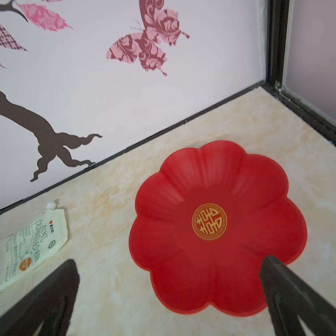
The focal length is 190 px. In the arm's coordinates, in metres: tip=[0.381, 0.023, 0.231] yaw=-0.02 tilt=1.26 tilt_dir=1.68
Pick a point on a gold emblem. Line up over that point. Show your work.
Gold emblem: at (209, 221)
Where the gripper would land: (230, 321)
Gap right in the image ≈ -0.006 m
Gap up in the image ≈ 0.125 m
Image right, in the arm's axes = (cos(yaw), sin(yaw)) = (cos(-0.02), sin(-0.02)) = (1.000, -0.020)
Image up, in the arm's axes = (-sin(yaw), cos(yaw)) = (0.020, 1.000)
Move = gap right · image right + gap up · image up = -0.006 · (1.000, -0.020) + 0.125 · (0.020, 1.000) = (-0.004, 0.125) m
Target = tip + move = (0.381, 0.023) + (-0.004, 0.125) = (0.377, 0.148) m
Length of the move = √((-0.004)² + 0.125²) = 0.125 m
Lined up to begin with (within 0.02 m)? 0.125 ≥ 0.02, so no
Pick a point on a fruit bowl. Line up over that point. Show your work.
Fruit bowl: at (199, 180)
Where the gripper would land: (230, 321)
Gap right in the image ≈ -0.013 m
Gap up in the image ≈ 0.200 m
Image right, in the arm's axes = (cos(yaw), sin(yaw)) = (cos(-0.02), sin(-0.02)) = (1.000, -0.020)
Image up, in the arm's axes = (-sin(yaw), cos(yaw)) = (0.020, 1.000)
Move = gap right · image right + gap up · image up = -0.013 · (1.000, -0.020) + 0.200 · (0.020, 1.000) = (-0.009, 0.200) m
Target = tip + move = (0.381, 0.023) + (-0.009, 0.200) = (0.372, 0.223) m
Length of the move = √((-0.009)² + 0.200²) = 0.200 m
Lined up to begin with (within 0.02 m)? 0.200 ≥ 0.02, so no
